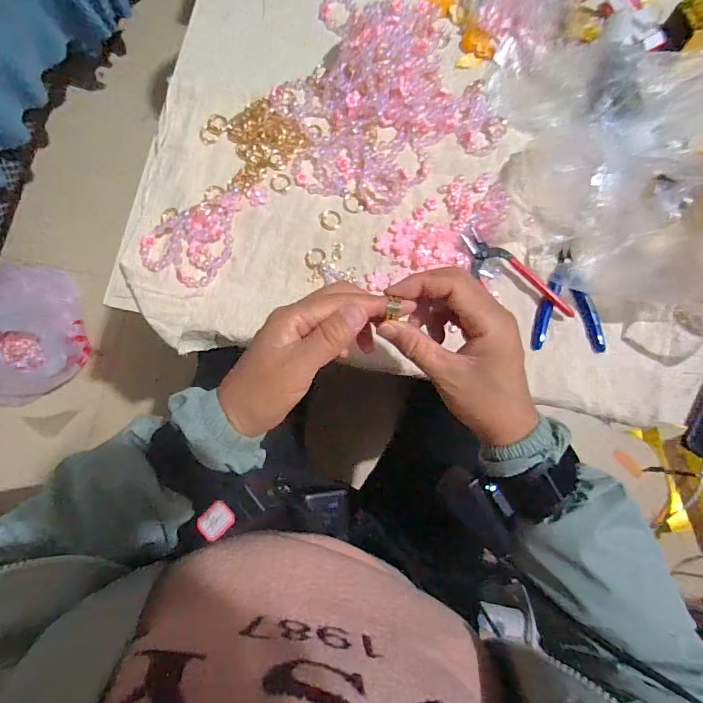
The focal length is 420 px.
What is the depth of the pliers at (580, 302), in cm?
47.3
